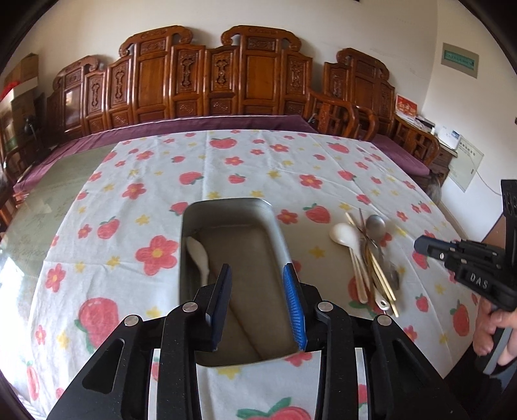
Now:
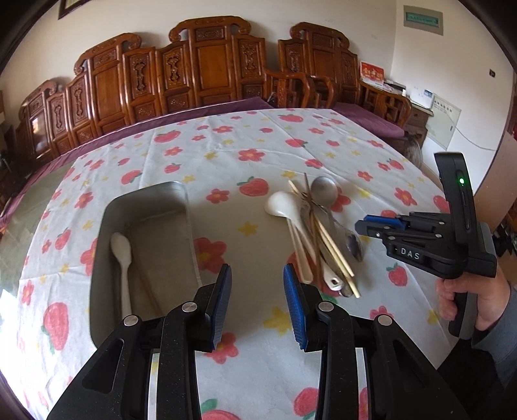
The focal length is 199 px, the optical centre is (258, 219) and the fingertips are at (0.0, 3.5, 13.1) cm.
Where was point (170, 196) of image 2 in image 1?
[251, 211]
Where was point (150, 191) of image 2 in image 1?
[232, 203]
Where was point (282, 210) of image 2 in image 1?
[347, 241]
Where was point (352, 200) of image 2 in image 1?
[393, 238]
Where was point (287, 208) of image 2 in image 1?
[351, 239]
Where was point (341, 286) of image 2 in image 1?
[388, 307]
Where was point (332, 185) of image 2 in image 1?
[383, 224]
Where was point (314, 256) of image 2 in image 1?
[368, 282]
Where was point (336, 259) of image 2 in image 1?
[383, 286]
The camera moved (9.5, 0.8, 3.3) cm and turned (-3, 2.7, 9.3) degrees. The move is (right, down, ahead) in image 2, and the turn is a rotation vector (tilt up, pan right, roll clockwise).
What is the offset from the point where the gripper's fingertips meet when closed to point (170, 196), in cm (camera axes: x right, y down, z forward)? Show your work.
Same point in image 1: (251, 211)
Lens distortion: too large to triangulate
Estimated depth ~ 25.7 cm
Right of the camera ~ -12.2 cm
Down from the camera ~ -3.2 cm
Offset = (right, down, depth) - fingertips = (-12.2, -3.2, 25.7) - (0.0, 3.5, 13.1) = (-12.2, -6.7, 12.6) cm
Would closing now pinch that exact spot? no
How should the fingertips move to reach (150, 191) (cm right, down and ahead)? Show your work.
Same point in image 1: (232, 203)
Lens distortion: too large to triangulate
Estimated depth ~ 24.1 cm
Right of the camera ~ -14.7 cm
Down from the camera ~ -3.9 cm
Offset = (right, down, depth) - fingertips = (-14.7, -3.9, 24.1) - (0.0, 3.5, 13.1) = (-14.7, -7.4, 11.0) cm
Would closing now pinch that exact spot? no
